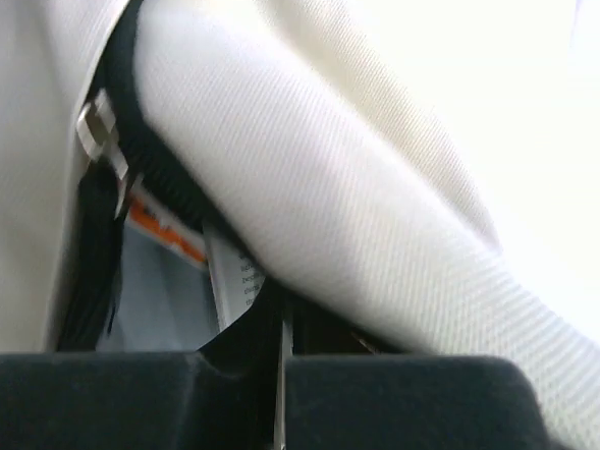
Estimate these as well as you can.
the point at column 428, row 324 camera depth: 3.6 in.
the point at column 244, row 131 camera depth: 4.2 in.
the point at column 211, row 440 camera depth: 1.7 in.
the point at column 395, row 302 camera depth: 3.7 in.
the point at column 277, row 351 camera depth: 3.3 in.
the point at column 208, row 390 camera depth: 1.6 in.
